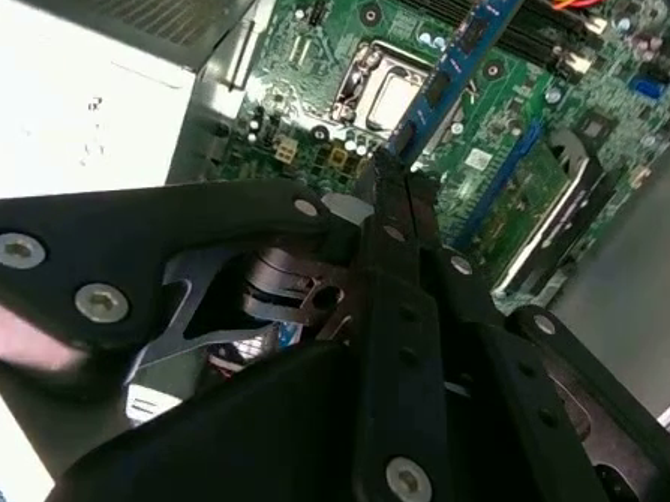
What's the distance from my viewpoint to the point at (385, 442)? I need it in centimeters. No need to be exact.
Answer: around 7 centimeters
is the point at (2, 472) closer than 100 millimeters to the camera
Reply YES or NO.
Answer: YES
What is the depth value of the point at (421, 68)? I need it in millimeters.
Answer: around 324 millimeters
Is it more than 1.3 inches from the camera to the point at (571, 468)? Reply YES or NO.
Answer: YES
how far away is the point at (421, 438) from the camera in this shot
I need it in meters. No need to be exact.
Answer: around 0.07 meters
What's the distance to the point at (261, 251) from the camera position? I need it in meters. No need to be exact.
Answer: around 0.11 meters
